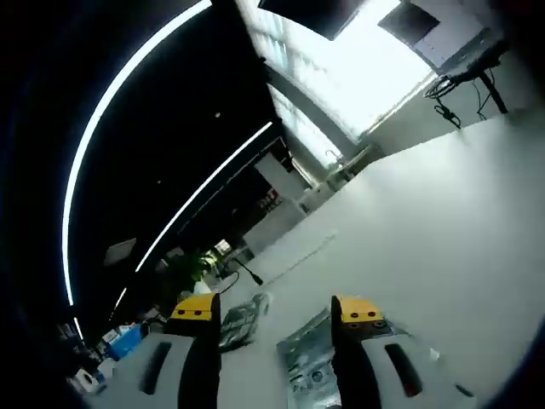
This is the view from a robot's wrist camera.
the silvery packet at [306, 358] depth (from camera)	5.4 in
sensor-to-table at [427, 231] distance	6.7 in
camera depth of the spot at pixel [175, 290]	28.1 in
